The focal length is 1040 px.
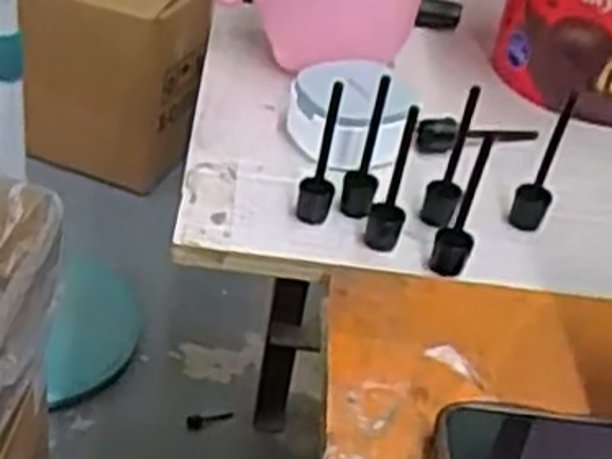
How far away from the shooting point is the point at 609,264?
469mm

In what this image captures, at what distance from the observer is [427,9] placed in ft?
1.977

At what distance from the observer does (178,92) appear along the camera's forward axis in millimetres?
1544

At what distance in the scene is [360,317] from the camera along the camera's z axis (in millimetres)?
402

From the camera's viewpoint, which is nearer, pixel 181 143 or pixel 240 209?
pixel 240 209

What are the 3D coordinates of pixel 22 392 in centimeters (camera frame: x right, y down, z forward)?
(-20.1, 11.5, 71.3)

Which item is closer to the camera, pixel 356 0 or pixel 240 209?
pixel 240 209

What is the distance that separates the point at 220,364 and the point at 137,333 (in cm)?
12.2

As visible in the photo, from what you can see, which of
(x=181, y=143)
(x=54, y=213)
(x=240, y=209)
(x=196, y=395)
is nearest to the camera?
(x=240, y=209)

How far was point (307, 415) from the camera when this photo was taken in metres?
1.296

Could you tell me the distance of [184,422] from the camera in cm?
129.0

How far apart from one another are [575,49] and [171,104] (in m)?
1.104

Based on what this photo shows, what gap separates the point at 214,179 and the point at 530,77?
18.6 centimetres

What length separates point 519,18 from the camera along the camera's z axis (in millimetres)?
568

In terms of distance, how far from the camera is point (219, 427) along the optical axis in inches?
50.72

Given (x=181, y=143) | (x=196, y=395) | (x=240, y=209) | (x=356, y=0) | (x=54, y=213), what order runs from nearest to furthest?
(x=240, y=209) < (x=356, y=0) < (x=54, y=213) < (x=196, y=395) < (x=181, y=143)

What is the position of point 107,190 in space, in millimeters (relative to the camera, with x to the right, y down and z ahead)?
(-325, -64, 1693)

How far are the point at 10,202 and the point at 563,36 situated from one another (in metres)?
0.518

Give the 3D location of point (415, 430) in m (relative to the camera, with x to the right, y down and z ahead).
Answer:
(0.037, 0.069, 0.363)

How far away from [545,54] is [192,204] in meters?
0.200

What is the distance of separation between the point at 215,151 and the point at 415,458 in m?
0.184

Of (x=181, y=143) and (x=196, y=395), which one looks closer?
(x=196, y=395)

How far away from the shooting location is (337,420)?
36.1 centimetres
